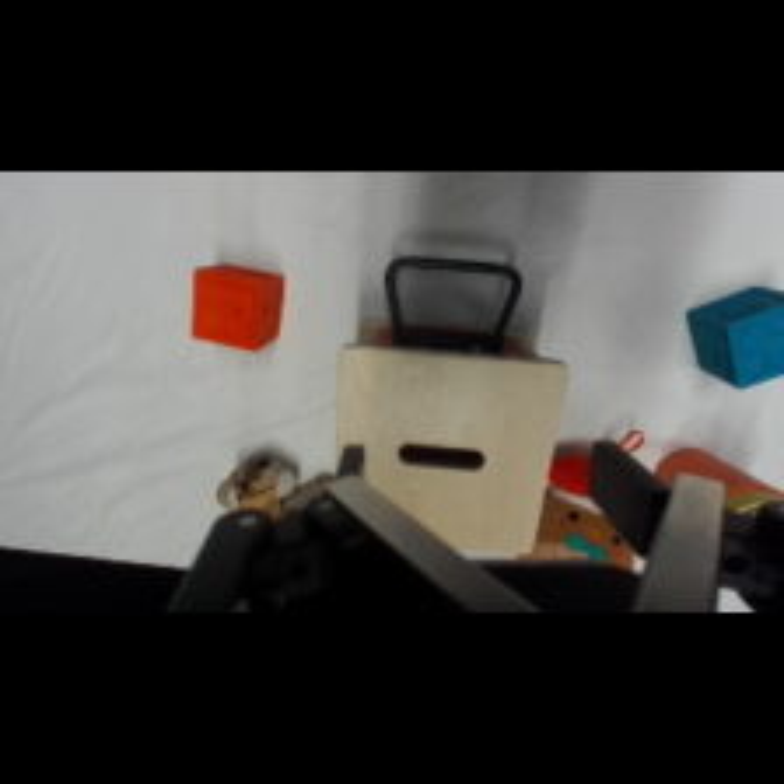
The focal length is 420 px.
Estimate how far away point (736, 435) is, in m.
0.41
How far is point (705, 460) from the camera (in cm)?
39.1
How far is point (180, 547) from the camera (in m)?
0.49
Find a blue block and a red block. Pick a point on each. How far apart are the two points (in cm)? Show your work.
Blue block: at (740, 337), depth: about 32.5 cm
Red block: at (232, 306), depth: about 34.2 cm
Difference across the image: about 39.7 cm
Depth difference = 34.2 - 32.5 = 1.7 cm
Distance = sqrt(difference across the image^2 + depth difference^2) = sqrt(39.7^2 + 1.7^2) = 39.7 cm
